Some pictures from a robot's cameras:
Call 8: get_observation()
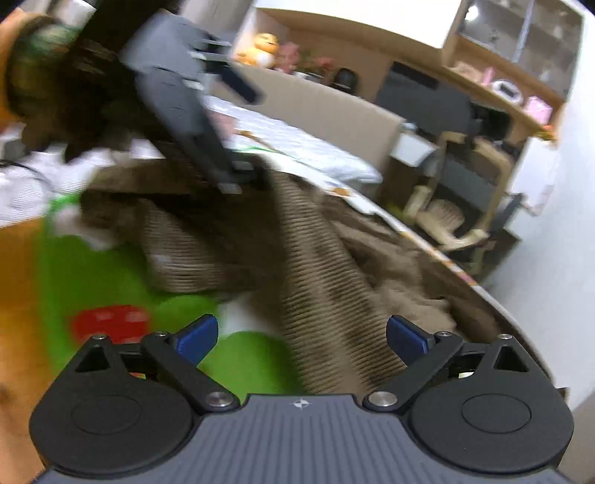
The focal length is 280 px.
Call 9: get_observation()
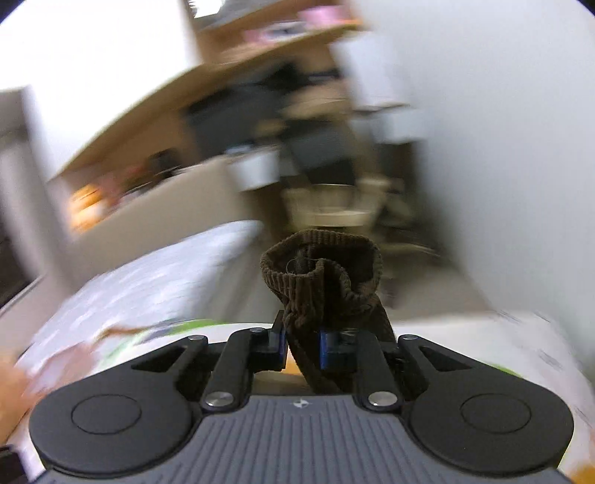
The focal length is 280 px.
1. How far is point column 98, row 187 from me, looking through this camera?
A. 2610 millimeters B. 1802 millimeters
B
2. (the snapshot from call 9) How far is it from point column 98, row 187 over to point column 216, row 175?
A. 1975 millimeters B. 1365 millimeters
B
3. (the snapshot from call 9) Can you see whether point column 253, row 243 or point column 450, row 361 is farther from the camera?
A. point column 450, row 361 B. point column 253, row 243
B
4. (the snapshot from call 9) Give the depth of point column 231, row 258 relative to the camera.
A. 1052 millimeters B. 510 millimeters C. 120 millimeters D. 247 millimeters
A
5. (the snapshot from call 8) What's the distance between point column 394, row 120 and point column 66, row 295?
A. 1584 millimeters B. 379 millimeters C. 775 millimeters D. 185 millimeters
A
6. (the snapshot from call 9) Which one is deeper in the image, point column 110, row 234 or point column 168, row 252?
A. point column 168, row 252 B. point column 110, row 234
B
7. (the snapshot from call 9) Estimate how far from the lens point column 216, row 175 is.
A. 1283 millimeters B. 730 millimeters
A
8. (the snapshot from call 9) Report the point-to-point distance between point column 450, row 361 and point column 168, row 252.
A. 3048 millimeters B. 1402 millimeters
B
